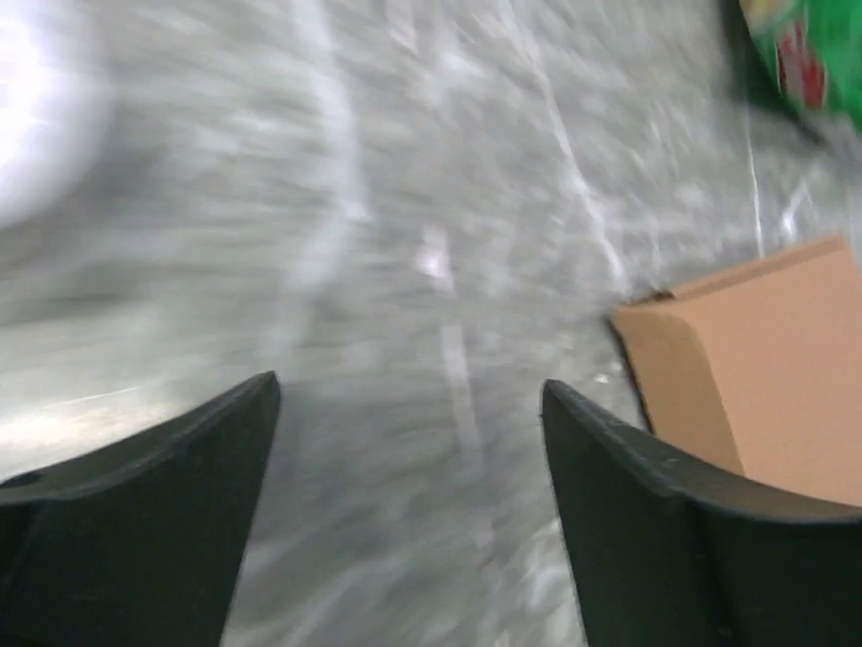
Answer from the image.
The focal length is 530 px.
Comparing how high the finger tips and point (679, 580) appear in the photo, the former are higher.
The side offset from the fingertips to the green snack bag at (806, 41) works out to 17.8 cm right.
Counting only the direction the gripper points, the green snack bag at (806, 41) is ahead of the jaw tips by 17.7 cm.
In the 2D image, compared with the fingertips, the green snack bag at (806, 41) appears higher.
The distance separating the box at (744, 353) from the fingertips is 15.4 cm.
